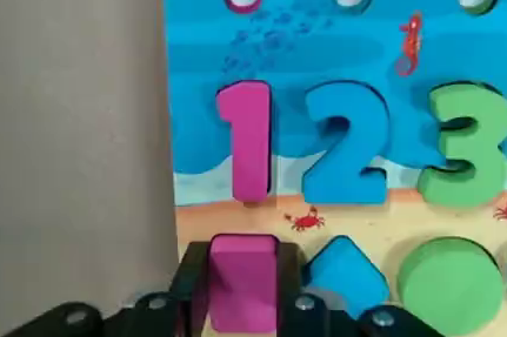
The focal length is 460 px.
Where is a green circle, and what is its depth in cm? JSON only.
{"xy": [451, 285], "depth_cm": 15.1}
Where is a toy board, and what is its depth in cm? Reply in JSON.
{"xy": [404, 27], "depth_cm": 13.8}
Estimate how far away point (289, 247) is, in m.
0.142
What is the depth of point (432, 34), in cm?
13.8
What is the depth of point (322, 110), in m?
0.141
